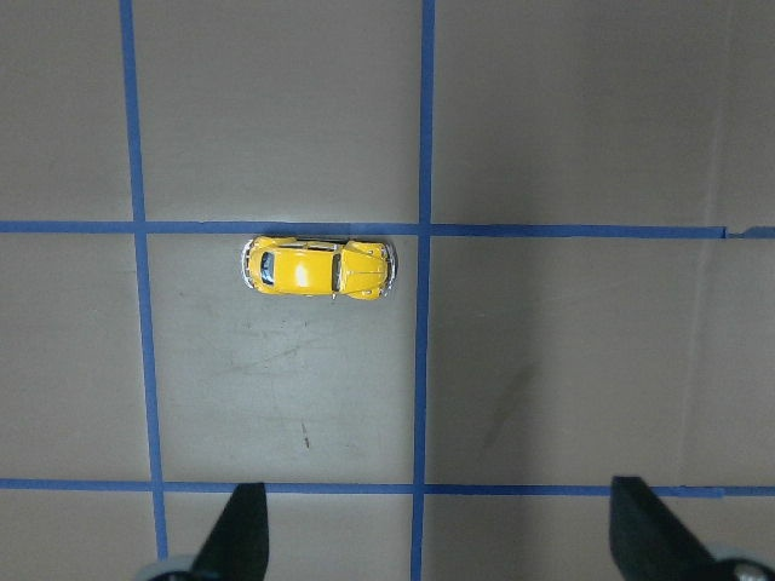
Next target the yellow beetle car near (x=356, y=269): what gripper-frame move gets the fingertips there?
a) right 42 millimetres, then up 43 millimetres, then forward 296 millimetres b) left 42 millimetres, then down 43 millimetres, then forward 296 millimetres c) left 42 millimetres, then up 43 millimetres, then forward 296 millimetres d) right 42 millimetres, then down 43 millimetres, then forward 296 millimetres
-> c
